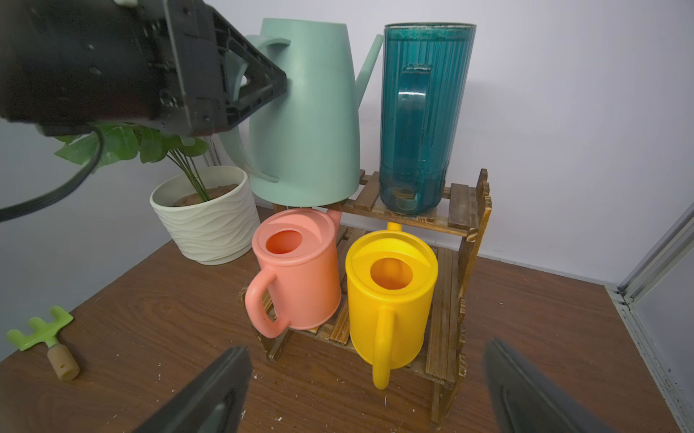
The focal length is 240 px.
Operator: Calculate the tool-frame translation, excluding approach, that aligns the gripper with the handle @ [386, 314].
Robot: Shift 2.3cm to the right and 7.6cm down.
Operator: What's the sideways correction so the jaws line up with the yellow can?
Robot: 3.3cm to the right, approximately.
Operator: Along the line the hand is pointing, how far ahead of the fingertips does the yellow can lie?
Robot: Looks like 14.4cm.
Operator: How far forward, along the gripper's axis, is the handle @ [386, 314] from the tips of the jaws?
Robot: That'd be 9.1cm.
